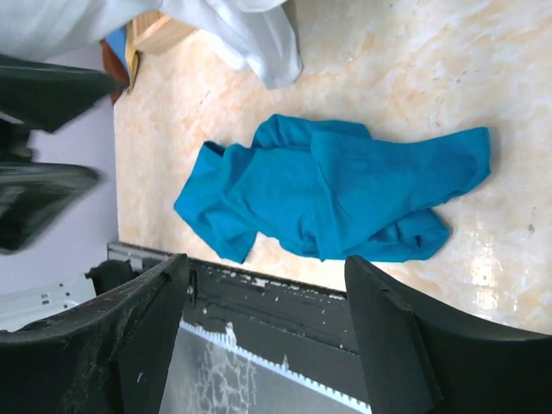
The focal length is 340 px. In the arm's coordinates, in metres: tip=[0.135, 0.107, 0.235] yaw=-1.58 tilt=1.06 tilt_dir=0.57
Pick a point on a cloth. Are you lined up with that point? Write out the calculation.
Cloth: pixel (338, 193)
Spot straight below the gripper: (437, 223)
Error right in the image ≈ -0.084 m
Error up in the image ≈ 0.026 m
Image right, in the arm's axes = (cos(yaw), sin(yaw)) = (cos(-1.58), sin(-1.58)) = (-0.009, -1.000)
Image up, in the arm's axes = (-sin(yaw), cos(yaw)) = (1.000, -0.009)
Move = error right · image right + error up · image up = -0.084 · (-0.009, -1.000) + 0.026 · (1.000, -0.009) = (0.027, 0.084) m
Goal = tip + move = (0.135, 0.107) + (0.027, 0.084) = (0.162, 0.191) m
Length of the move = √(0.027² + 0.084²) = 0.088 m
Lined up (within 0.02 m)? 0.088 ≥ 0.02, so no
